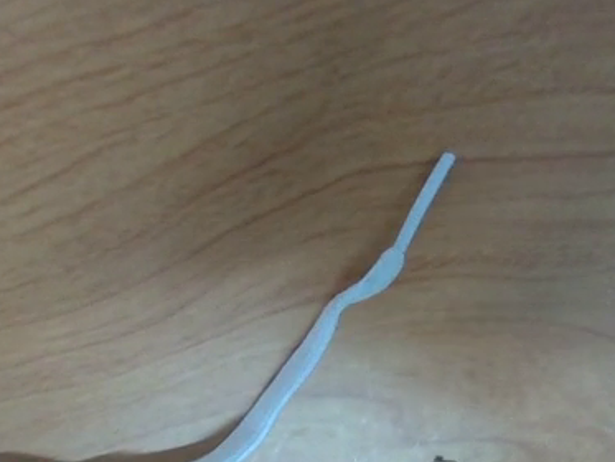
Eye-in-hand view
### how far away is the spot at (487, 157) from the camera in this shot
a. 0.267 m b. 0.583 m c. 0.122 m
c

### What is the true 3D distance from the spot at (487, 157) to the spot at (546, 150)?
0.010 m

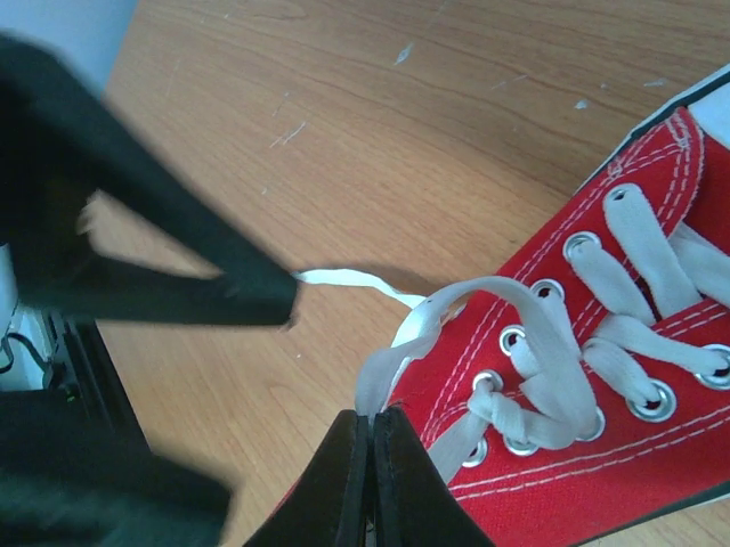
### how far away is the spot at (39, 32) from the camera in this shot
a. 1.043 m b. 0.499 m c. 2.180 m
b

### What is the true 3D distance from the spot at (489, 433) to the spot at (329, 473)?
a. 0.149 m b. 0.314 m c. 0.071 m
c

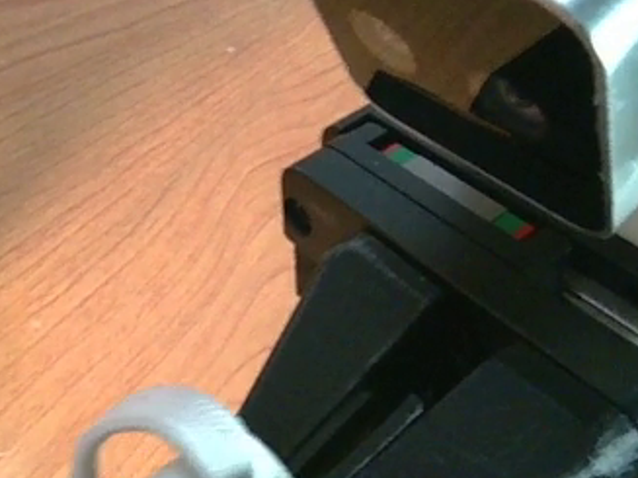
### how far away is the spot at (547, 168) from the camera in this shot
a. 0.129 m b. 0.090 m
b

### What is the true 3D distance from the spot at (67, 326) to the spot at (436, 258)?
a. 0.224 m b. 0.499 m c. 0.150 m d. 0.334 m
c

